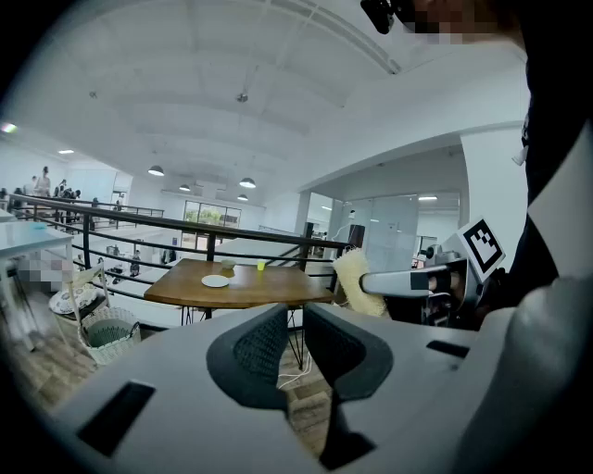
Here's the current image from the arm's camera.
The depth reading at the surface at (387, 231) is 3.27 m.
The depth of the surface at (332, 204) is 4.47 m.
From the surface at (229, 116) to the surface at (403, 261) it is 5.36 m.
